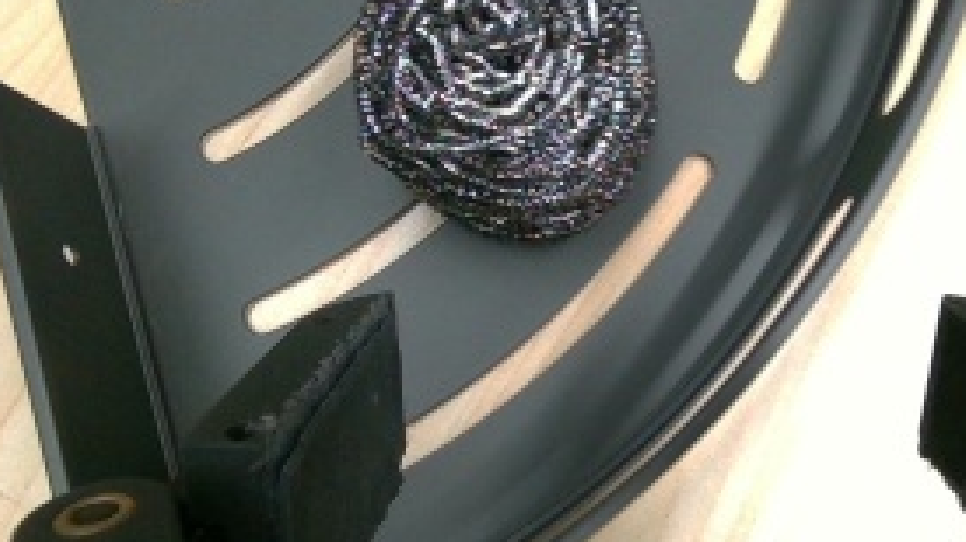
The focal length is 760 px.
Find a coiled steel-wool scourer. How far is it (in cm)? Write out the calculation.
Pixel: (502, 43)
Endpoints: (358, 82), (652, 82)
Size in pixels = 652 - 358 = 294 px
Actual size ≈ 5.4 cm
Depth = focal length * actual size / size in pixels = 760 * 5.4 / 294 = 14.0 cm
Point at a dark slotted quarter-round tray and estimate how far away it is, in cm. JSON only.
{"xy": [589, 337], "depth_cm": 17.1}
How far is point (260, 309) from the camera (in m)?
0.169
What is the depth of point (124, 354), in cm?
15.7
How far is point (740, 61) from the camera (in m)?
0.180
